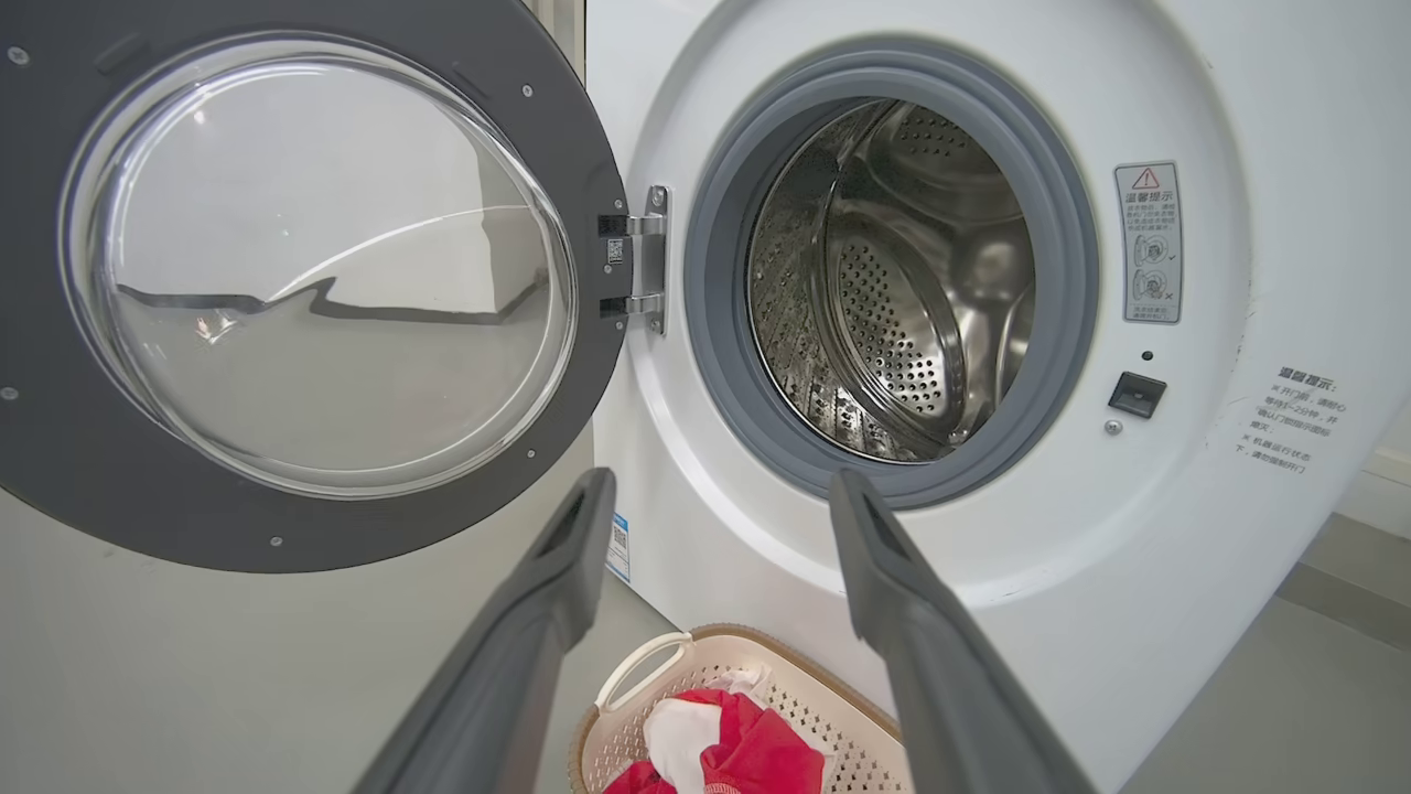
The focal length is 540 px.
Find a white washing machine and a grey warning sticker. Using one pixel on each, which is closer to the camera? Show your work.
White washing machine: at (962, 249), depth ≈ 66.7 cm
Grey warning sticker: at (1149, 194), depth ≈ 27.0 cm
Comparison: 27.0 < 66.7
Closer: grey warning sticker
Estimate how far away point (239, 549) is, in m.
0.40
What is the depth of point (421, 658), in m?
0.68
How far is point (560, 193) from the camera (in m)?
0.46
